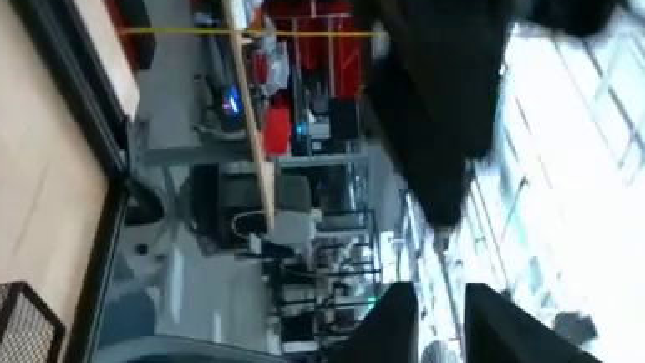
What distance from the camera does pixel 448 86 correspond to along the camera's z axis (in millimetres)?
163

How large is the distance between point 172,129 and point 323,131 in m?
1.545

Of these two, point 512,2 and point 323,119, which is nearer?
point 512,2

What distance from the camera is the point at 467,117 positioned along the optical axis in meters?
0.162

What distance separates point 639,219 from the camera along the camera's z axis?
311.6 centimetres

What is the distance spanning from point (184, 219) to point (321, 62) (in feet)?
8.426

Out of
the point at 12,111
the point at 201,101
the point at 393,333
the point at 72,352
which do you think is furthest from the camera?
the point at 201,101

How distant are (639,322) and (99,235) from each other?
3335mm

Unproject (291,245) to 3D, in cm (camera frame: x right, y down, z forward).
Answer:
(-18.8, 41.3, 351.9)

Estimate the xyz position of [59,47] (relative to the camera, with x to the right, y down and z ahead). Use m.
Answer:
(-0.244, -0.124, 0.541)

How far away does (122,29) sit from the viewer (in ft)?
7.271

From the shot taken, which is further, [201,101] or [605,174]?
[201,101]

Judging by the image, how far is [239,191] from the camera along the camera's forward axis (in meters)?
3.558

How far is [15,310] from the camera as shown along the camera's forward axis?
0.299m

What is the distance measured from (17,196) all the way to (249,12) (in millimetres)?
1997

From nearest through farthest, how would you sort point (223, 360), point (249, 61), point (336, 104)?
1. point (223, 360)
2. point (249, 61)
3. point (336, 104)

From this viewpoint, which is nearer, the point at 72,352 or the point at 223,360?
the point at 72,352

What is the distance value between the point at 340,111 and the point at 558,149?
208.8 centimetres

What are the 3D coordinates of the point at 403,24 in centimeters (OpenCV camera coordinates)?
(2.6, -4.8, 16.8)

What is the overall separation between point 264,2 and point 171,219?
4.537 feet

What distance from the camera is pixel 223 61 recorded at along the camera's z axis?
517.5 centimetres

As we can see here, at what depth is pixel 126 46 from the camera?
2.295m

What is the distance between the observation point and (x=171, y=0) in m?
4.165
